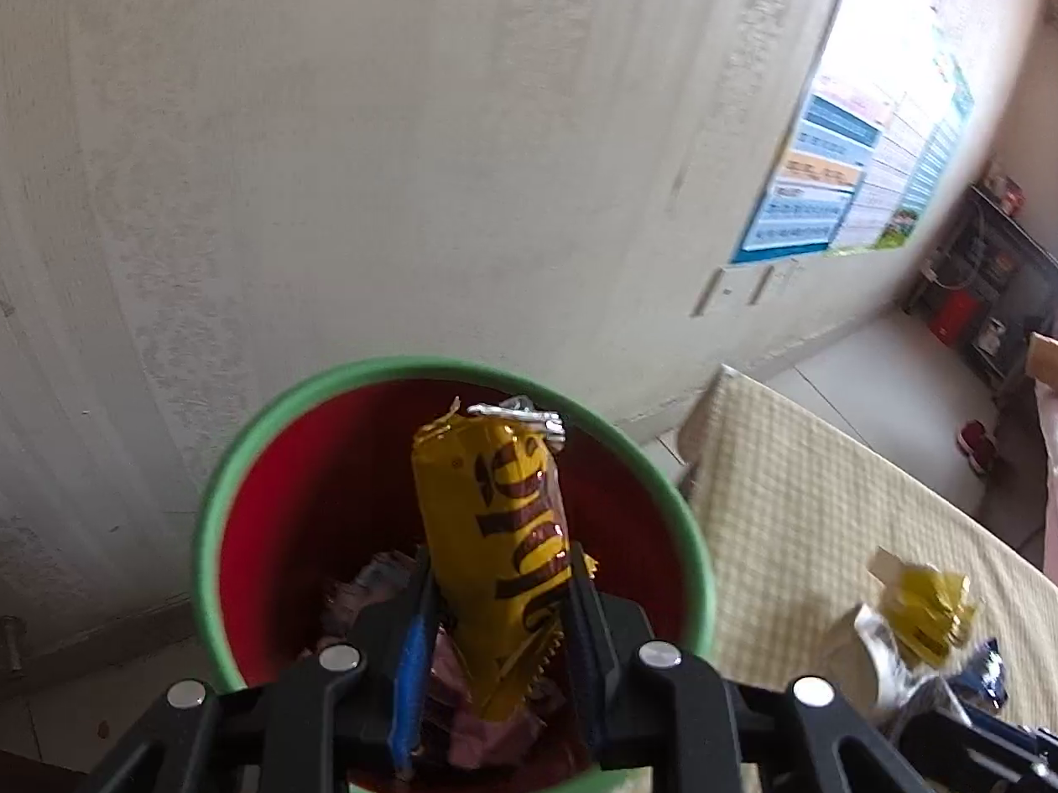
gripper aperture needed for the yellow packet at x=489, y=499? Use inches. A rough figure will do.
I'd put it at 1in.

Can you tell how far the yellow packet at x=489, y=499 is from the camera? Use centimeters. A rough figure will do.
Estimated at 10cm.

